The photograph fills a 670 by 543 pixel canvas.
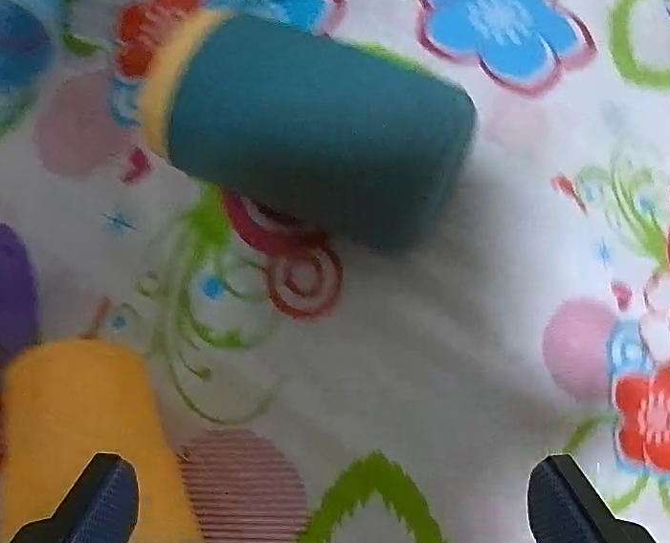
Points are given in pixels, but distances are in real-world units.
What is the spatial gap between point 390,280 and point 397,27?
0.123 m

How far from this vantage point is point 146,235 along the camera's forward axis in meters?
0.236

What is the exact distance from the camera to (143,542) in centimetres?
14.6

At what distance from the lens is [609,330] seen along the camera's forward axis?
0.651 feet

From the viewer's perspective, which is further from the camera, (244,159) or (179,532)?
(244,159)

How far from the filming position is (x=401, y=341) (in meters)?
0.208

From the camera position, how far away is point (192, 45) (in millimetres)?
193

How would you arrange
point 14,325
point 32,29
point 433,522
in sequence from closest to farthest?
point 433,522
point 14,325
point 32,29

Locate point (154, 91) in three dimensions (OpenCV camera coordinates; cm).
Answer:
(-6.4, -6.5, 19.7)

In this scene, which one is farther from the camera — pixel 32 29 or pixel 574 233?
pixel 32 29

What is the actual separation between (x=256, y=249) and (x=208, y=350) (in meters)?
0.043

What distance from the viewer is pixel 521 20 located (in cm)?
24.8

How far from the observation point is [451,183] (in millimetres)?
197

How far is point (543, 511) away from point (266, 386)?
0.123m

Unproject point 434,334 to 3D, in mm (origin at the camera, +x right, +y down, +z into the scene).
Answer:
(35, 22, 207)

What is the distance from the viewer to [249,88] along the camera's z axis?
188 millimetres

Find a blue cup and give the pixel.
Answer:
[7,6]

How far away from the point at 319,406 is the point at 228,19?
14.4 centimetres
